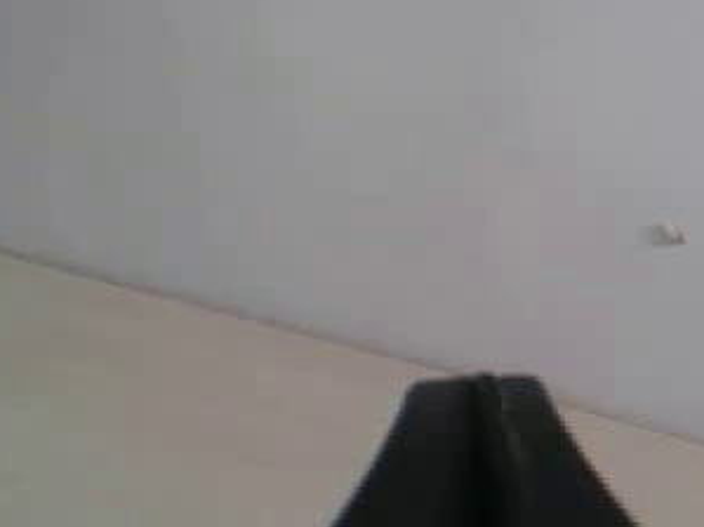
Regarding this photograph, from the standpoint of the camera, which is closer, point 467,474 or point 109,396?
point 467,474

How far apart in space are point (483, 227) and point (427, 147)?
0.06 meters

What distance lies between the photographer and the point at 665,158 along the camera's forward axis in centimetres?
67.6

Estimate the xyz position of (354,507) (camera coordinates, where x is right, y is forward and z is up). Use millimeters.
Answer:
(0, 92, -19)

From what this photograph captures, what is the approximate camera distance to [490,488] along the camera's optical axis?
96mm

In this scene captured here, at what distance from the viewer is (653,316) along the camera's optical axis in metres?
0.71

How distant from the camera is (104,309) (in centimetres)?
70.9

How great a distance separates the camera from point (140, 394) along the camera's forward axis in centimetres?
62.6

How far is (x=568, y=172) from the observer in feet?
2.25

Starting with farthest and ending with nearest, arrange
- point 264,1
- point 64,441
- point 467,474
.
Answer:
point 264,1, point 64,441, point 467,474

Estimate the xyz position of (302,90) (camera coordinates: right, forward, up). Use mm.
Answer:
(-30, 685, 103)

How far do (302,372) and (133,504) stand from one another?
0.580 ft

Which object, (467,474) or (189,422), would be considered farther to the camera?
(189,422)

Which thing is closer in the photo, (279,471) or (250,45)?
(279,471)

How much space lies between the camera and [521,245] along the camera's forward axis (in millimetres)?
708

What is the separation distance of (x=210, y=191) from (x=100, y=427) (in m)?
0.18

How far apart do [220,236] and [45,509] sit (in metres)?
0.24

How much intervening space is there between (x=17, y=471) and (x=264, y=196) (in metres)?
0.24

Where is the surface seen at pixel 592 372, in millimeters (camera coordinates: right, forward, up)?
(152, 734, -70)

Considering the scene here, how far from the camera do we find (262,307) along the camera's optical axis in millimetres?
742

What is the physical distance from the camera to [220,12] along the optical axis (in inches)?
26.51

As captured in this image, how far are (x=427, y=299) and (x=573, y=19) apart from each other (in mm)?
197

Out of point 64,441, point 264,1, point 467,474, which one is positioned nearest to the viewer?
point 467,474
